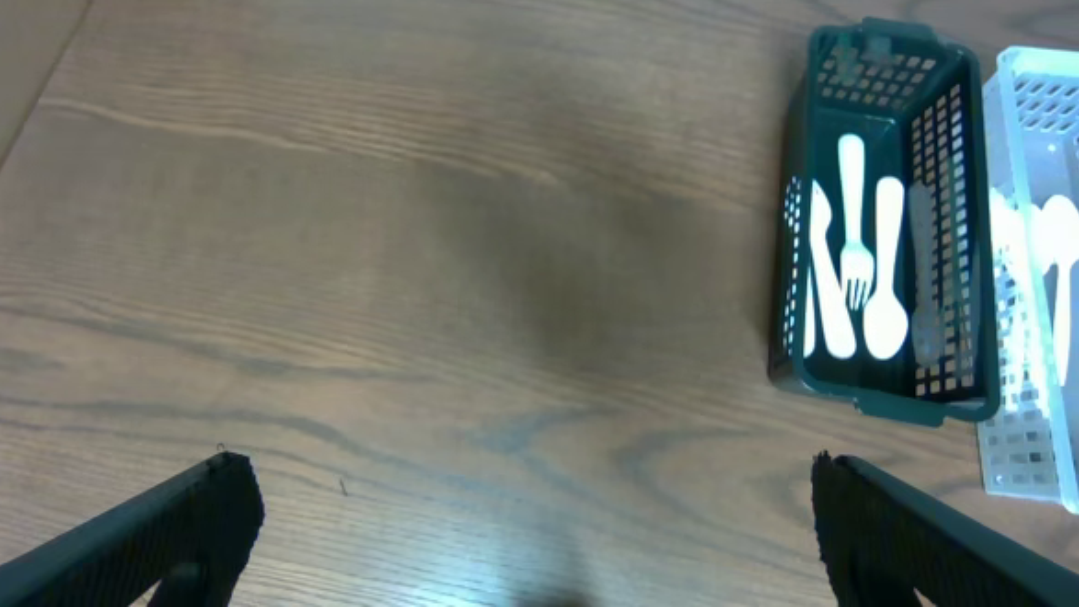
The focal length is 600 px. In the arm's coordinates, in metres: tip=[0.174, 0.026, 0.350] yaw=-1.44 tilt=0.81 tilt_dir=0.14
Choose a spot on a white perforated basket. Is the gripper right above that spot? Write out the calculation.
White perforated basket: at (1044, 442)
Going straight down, the gripper lands at: (529, 495)
Gap right in the image ≈ 0.329 m
Gap up in the image ≈ 0.033 m
Image right, in the arm's axes = (cos(yaw), sin(yaw)) = (cos(-1.44), sin(-1.44)) = (0.130, -0.991)
Image up, in the arm's axes = (-sin(yaw), cos(yaw)) = (0.991, 0.130)
Move = gap right · image right + gap up · image up = 0.329 · (0.130, -0.991) + 0.033 · (0.991, 0.130) = (0.075, -0.322) m
Goal = tip + move = (0.174, 0.026) + (0.075, -0.322) = (0.249, -0.296) m
Length of the move = √(0.075² + (-0.322)²) = 0.331 m
Lined up (within 0.02 m)? 0.331 ≥ 0.02, so no
